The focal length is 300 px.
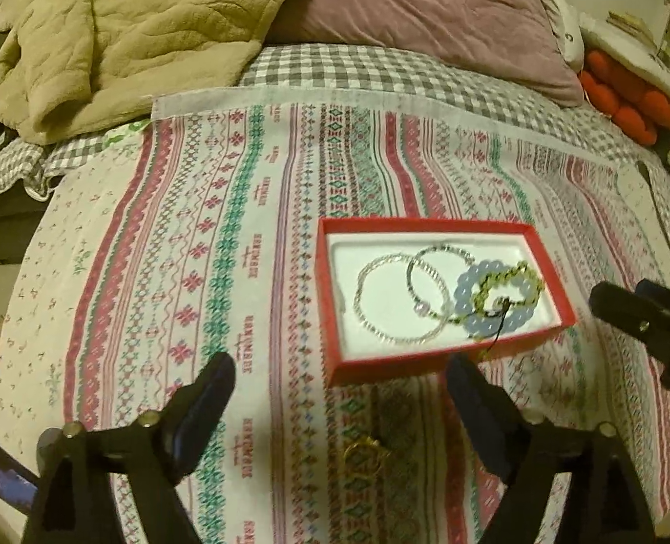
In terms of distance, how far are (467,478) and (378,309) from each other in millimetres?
131

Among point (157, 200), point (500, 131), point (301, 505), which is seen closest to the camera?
point (301, 505)

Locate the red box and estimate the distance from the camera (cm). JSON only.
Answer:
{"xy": [429, 359], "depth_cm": 14.9}

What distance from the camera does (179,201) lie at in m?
0.258

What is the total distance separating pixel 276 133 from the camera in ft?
0.995

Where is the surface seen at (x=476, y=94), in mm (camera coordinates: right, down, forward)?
(209, -266, 355)

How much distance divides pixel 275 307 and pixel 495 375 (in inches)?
6.63

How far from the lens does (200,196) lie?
0.255 metres

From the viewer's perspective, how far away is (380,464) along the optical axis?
0.154m

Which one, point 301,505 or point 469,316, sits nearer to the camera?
point 301,505

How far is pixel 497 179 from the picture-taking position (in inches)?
11.96

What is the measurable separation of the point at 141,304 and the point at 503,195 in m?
0.366

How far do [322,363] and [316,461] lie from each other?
64 millimetres

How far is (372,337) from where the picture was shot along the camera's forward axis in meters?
0.166

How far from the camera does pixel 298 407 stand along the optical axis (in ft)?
0.559

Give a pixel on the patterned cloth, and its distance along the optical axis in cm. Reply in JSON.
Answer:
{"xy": [180, 263], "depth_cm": 21.5}

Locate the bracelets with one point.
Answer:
(400,301)

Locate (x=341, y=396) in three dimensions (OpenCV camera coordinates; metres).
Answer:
(0.004, 0.078, 0.176)

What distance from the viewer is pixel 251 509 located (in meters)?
0.132

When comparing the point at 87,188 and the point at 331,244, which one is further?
the point at 87,188
